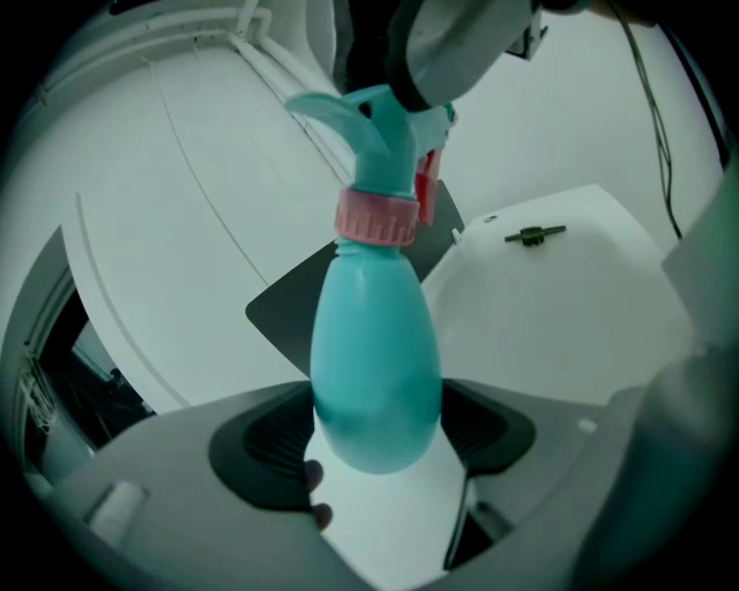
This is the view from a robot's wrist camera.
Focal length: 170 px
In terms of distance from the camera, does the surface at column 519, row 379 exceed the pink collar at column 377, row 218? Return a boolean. True
